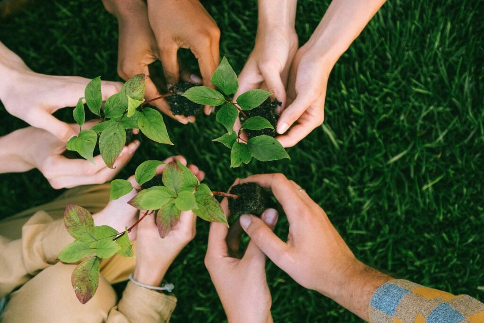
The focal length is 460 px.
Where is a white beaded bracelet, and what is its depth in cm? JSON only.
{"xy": [155, 288], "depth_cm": 59.1}
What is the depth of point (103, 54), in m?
0.73
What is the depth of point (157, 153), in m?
0.70
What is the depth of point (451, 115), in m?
0.67
